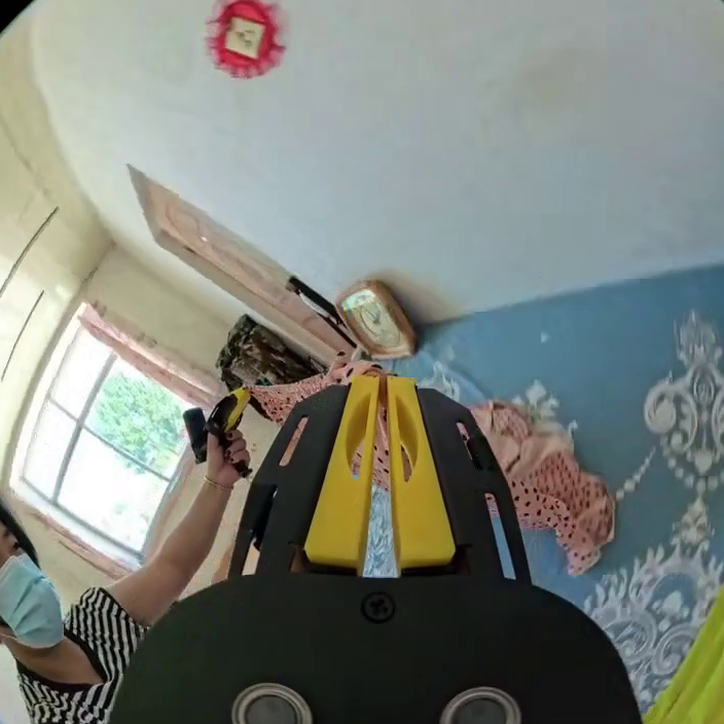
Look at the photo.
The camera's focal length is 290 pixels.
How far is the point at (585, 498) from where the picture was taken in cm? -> 32.7 cm from the camera.
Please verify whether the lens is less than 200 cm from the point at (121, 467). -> no
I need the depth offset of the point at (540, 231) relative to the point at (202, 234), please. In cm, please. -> Just about -100.9 cm.
